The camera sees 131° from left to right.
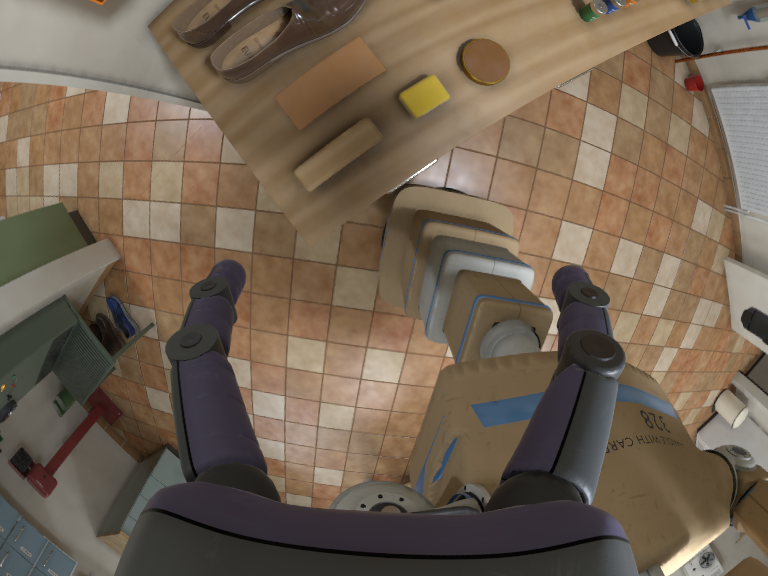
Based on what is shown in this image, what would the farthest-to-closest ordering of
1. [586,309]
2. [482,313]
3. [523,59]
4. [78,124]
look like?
[78,124], [482,313], [523,59], [586,309]

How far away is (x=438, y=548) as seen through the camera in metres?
0.032

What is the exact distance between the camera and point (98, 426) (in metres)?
1.874

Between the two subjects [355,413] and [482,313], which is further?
[355,413]

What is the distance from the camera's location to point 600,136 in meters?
1.307

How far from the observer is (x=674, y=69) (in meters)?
1.119

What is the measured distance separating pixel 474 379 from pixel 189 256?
1.589m

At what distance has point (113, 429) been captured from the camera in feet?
6.535

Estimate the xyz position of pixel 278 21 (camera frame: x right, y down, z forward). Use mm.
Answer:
(-176, -445, 418)

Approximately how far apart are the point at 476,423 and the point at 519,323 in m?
0.354

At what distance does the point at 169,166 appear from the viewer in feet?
4.381

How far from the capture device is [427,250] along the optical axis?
101.9cm

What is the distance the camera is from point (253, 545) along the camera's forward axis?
0.102ft

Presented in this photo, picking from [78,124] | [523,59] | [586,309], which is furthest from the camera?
[78,124]

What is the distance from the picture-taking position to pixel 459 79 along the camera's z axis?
482 mm

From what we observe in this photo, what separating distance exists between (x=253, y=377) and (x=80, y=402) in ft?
3.919

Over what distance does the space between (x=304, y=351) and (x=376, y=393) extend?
0.464 meters

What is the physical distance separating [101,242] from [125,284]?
0.953 ft

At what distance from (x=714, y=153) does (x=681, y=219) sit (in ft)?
1.879

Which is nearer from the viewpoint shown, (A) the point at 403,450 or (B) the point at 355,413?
(B) the point at 355,413

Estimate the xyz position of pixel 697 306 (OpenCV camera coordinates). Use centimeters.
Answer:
(225.1, 13.3, 166.6)

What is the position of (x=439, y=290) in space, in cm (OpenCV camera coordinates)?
(14.0, 0.6, 84.3)

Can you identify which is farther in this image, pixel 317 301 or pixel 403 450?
pixel 403 450
